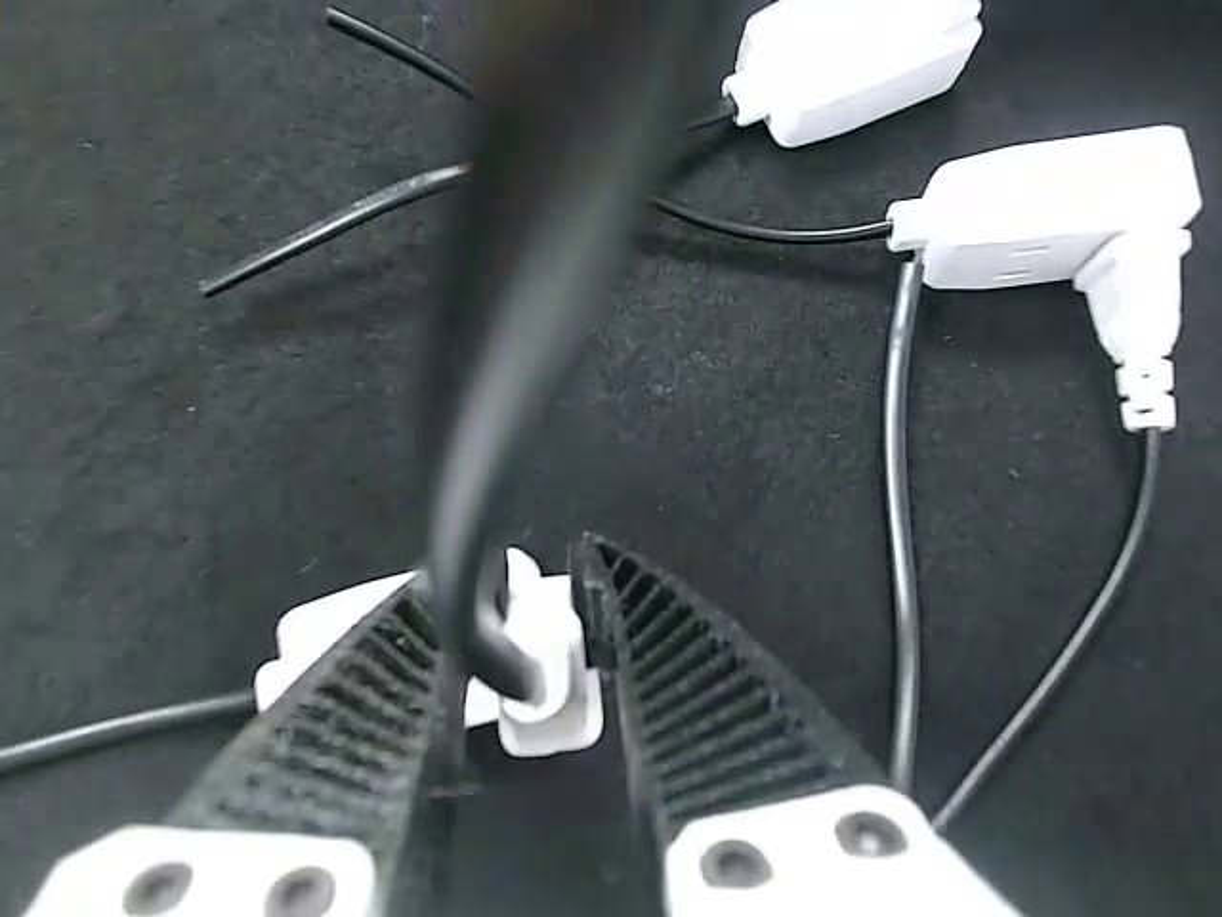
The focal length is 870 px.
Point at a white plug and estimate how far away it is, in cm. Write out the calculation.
Position in the image: (825, 67)
Opposite edges: (734, 73), (959, 73)
Apparent size = 959 - 734 = 225 px
True size: about 5.2 cm
Distance from the camera = focal length * true size / apparent size = 870 * 5.2 / 225 = 20.1 cm
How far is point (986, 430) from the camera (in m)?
0.188
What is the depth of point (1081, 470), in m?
0.186
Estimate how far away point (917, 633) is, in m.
0.175
